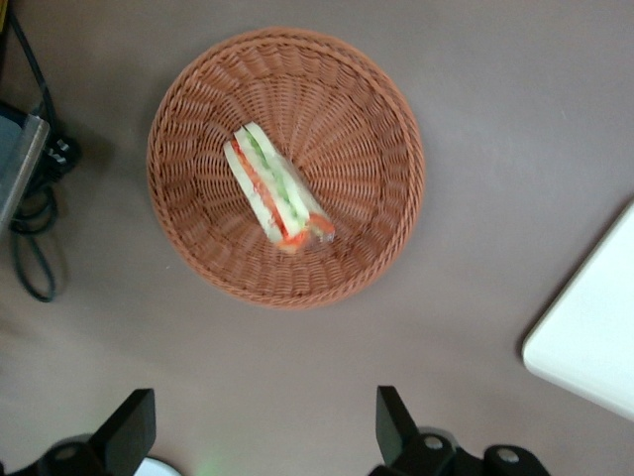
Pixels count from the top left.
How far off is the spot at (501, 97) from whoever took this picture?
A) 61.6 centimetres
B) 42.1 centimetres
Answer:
B)
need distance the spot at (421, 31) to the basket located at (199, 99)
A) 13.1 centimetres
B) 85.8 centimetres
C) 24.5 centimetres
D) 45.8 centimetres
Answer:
C)
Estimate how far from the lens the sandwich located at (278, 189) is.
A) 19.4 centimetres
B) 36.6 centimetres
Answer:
B)
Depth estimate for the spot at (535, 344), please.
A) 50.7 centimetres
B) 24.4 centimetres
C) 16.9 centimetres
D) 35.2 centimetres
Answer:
A)
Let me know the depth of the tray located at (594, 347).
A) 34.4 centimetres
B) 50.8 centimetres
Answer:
B)
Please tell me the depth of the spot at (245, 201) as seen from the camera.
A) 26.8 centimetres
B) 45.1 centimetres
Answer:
B)
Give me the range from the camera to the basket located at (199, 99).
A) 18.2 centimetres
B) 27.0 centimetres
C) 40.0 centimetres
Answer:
C)
